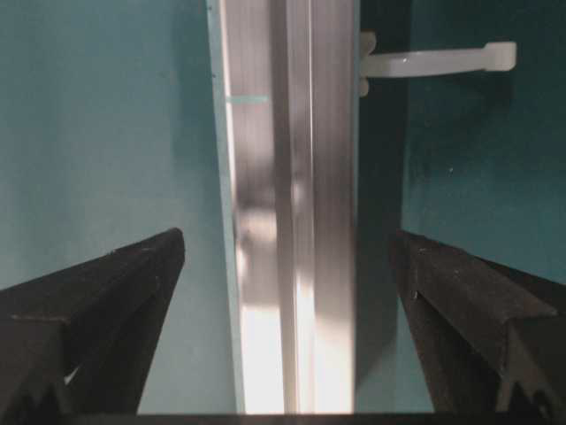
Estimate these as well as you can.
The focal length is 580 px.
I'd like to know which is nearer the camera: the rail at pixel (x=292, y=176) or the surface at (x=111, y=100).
the rail at pixel (x=292, y=176)

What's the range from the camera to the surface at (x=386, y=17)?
16.1 centimeters

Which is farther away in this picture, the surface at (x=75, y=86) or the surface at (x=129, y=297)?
the surface at (x=75, y=86)

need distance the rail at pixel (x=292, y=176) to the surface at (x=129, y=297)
4.8 centimeters

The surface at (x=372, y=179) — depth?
17.9 centimeters

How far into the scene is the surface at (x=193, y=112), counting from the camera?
17.5 centimeters

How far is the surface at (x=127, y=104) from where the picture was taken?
17.5 centimeters

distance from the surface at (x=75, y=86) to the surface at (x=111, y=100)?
1.2 centimeters

